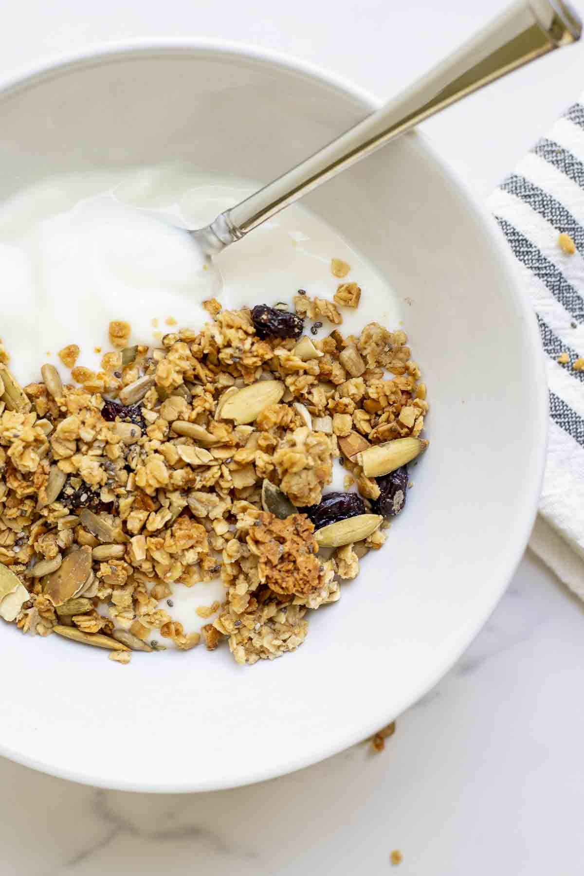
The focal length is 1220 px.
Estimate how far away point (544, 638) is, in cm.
33.4
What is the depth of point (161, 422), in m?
0.29
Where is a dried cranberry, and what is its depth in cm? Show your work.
Location: (335, 508)
Edges: (306, 515), (362, 501)
Size in the image = √((362 - 306)² + (515 - 501)²) = 58 px
Real size ≈ 1.4 cm
Depth = focal length × real size / size in the image = 1220 × 1.4 / 58 = 29.4 cm
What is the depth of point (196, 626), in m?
0.30
